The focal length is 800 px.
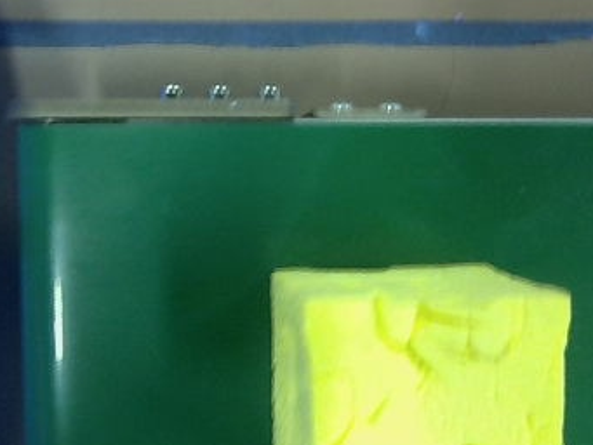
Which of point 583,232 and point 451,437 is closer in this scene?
point 451,437

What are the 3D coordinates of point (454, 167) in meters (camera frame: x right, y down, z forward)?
(0.048, -0.017, 0.246)

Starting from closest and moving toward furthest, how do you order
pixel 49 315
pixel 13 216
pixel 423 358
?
pixel 423 358
pixel 49 315
pixel 13 216

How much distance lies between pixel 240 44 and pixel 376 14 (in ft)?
0.176

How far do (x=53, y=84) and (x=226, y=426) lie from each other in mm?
146

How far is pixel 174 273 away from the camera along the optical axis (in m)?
0.241

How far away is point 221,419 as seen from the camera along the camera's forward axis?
0.807ft

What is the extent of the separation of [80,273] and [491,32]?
0.183 m

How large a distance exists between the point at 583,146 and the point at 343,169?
0.073m

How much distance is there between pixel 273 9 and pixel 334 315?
0.155 m

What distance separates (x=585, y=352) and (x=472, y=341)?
7.4 centimetres

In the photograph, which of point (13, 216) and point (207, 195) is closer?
point (207, 195)

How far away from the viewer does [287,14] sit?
12.10 inches

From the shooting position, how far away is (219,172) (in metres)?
0.239

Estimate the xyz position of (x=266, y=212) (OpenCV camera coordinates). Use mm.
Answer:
(-9, -3, 242)

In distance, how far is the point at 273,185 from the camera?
9.50 inches

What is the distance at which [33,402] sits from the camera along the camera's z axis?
242 millimetres

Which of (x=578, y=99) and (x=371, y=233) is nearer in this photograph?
(x=371, y=233)

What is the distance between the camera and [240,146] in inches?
9.43

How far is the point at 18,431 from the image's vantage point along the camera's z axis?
1.001 ft

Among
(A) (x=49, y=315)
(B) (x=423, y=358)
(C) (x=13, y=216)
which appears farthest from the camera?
(C) (x=13, y=216)

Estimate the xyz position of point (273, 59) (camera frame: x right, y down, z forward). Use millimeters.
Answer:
(-9, -63, 308)

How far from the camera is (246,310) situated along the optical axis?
0.799ft
